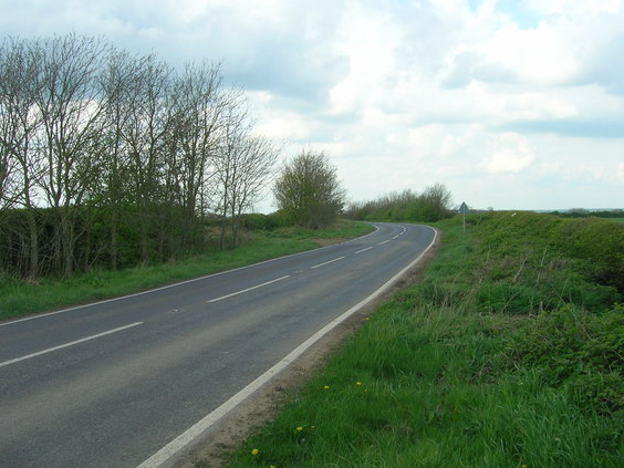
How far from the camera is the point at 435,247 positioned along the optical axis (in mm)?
28771

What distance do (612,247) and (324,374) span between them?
943 centimetres

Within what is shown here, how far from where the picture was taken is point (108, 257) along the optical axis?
2186cm

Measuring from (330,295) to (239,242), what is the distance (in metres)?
18.8

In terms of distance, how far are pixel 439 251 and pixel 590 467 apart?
22.3 metres

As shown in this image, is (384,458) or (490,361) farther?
(490,361)

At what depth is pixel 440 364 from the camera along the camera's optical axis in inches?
240

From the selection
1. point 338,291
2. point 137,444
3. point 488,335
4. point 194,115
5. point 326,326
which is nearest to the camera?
point 137,444

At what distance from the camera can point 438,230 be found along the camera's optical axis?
5158cm

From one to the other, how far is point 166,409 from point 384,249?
2333 centimetres

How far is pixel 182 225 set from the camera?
24881 mm

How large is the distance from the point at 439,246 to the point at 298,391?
983 inches

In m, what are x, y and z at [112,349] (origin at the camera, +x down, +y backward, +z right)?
(1.72, -7.78, -2.98)

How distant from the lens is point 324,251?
91.9 feet

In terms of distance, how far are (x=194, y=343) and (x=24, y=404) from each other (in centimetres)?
283

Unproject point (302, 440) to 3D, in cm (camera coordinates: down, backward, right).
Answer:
(168, -420, -8)

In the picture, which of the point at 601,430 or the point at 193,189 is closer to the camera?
the point at 601,430

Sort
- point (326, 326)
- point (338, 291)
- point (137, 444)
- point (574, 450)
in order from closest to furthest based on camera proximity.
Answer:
point (574, 450)
point (137, 444)
point (326, 326)
point (338, 291)

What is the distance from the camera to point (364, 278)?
16016 millimetres

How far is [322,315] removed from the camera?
1017 centimetres

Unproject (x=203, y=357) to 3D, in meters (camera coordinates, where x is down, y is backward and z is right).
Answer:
(1.71, -7.17, -1.50)

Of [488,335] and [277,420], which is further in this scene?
[488,335]

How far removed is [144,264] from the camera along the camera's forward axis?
20292 mm
